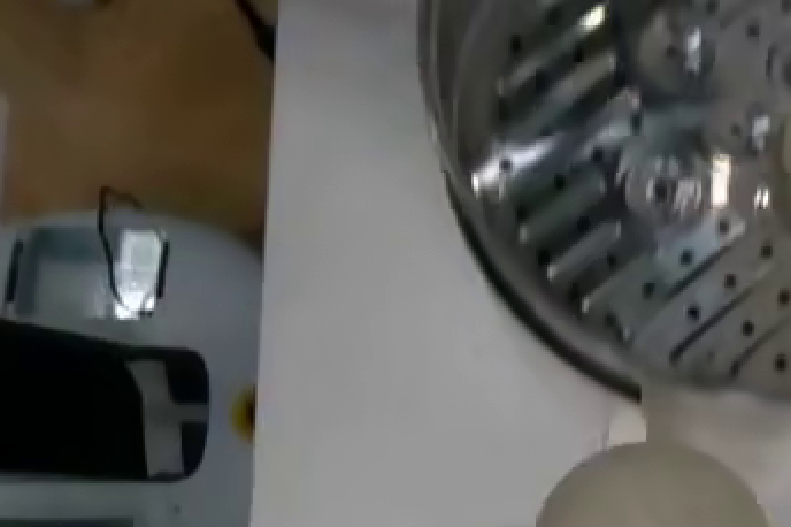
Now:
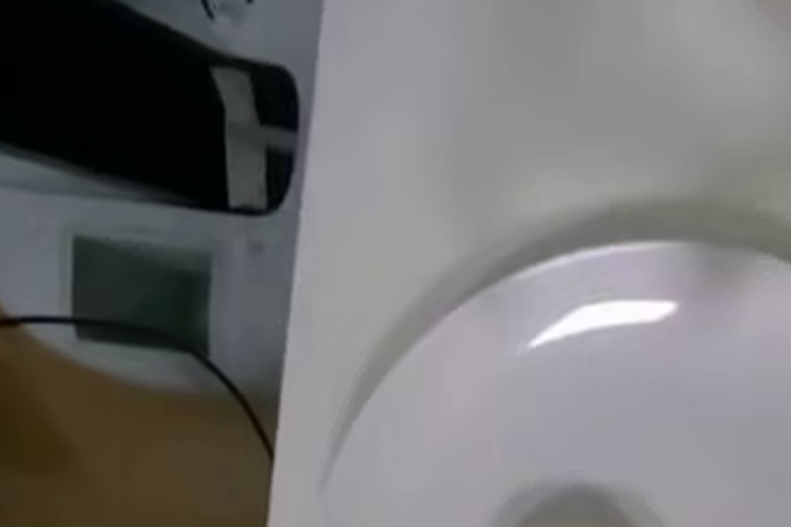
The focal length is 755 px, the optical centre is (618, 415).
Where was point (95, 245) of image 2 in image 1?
[16, 523]
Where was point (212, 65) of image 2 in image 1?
[127, 360]
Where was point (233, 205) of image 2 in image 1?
[151, 474]
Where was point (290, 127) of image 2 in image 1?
[202, 401]
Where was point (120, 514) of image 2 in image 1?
out of view
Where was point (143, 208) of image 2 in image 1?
[65, 487]
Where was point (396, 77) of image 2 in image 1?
[313, 463]
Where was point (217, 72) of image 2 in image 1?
[132, 365]
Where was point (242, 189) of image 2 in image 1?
[159, 460]
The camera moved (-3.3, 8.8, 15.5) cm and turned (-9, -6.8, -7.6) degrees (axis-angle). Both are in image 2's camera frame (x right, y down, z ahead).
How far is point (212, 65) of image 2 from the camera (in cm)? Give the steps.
Match in image 1: (127, 360)
Lens distortion: small
Corrected for the turn = (127, 360) rotated by (9, 6.8, 7.6) degrees = (252, 189)
Shift in y = 189 - 65 = 124 px
Pixels from centre = 189 - 415 = -226 px
Depth = (focal length * move down - pixels from centre * move ahead) / shift = (755 * 8.8 - (-226) * 15.5) / 124 = (6644 - (-3503)) / 124 = 10147 / 124 = 81.8 cm
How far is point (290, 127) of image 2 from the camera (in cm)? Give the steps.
Match in image 1: (202, 401)
Lens distortion: small
Corrected for the turn = (202, 401) rotated by (9, 6.8, 7.6) degrees = (318, 238)
Shift in y = 238 - 127 = 111 px
Pixels from centre = 238 - 415 = -177 px
Depth = (focal length * move down - pixels from centre * move ahead) / shift = (755 * 8.8 - (-177) * 15.5) / 111 = (6644 - (-2743.5)) / 111 = 9387.5 / 111 = 84.6 cm
